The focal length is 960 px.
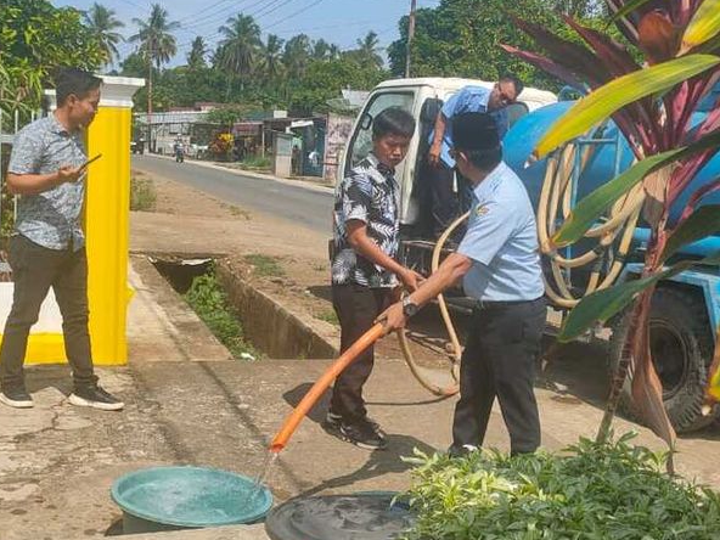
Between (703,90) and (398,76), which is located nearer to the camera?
(703,90)

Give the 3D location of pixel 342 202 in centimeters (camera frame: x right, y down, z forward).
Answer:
(-10, -37, 527)

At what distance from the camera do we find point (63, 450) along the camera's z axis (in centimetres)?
478

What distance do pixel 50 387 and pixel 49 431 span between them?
2.77 ft

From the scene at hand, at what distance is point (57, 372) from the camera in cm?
620

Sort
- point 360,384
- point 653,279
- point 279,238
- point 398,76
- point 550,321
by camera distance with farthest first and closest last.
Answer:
point 398,76, point 279,238, point 550,321, point 360,384, point 653,279

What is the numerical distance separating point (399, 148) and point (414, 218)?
3414 millimetres

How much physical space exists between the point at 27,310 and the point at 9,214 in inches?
68.4

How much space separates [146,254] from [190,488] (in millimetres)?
8807

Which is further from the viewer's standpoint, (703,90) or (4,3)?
(4,3)

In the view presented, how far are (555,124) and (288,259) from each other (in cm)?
1167

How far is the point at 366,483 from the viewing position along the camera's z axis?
15.1 ft

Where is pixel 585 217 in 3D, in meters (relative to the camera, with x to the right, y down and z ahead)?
(0.42, -0.10, 1.79)

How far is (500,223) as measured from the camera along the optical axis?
397cm

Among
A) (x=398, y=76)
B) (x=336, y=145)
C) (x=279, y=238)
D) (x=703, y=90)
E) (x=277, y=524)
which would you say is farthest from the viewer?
(x=398, y=76)

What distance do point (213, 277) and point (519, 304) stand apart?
8.80m

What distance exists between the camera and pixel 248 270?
38.6 feet

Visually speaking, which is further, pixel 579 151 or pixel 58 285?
pixel 579 151

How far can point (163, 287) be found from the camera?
1023 cm

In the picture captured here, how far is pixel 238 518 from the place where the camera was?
3.46 metres

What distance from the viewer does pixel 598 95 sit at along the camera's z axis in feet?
5.03

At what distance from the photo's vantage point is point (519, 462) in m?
2.84

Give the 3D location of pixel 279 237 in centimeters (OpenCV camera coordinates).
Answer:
(-142, -56, 1687)
